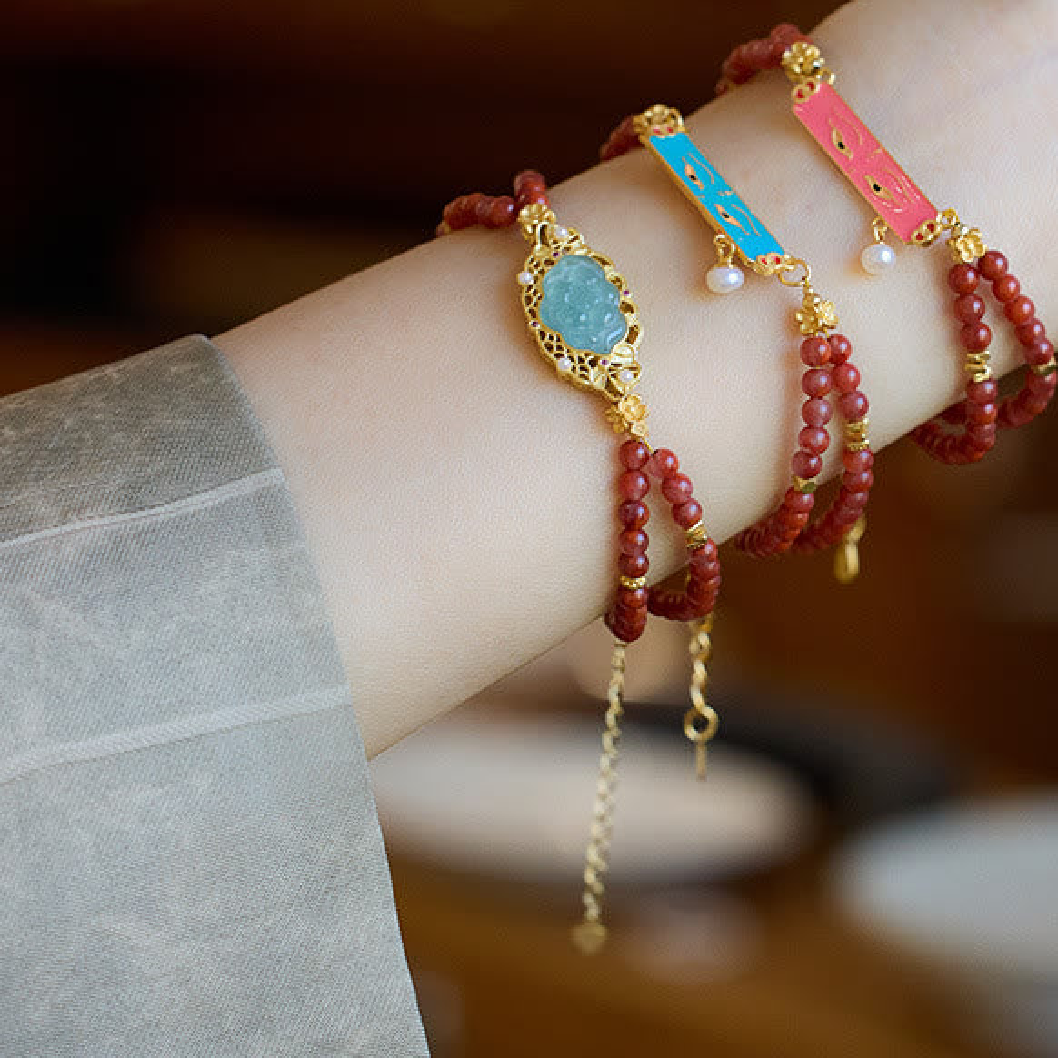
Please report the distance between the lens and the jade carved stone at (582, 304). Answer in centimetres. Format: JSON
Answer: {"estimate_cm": 33.5}
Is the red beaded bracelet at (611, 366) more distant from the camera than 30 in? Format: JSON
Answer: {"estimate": false}
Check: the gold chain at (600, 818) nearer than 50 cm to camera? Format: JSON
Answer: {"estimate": true}
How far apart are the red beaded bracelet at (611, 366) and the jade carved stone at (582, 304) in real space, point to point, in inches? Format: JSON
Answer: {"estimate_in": 0.3}
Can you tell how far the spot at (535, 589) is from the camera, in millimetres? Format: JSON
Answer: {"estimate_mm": 330}
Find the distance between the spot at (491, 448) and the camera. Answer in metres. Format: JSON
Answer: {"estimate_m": 0.328}
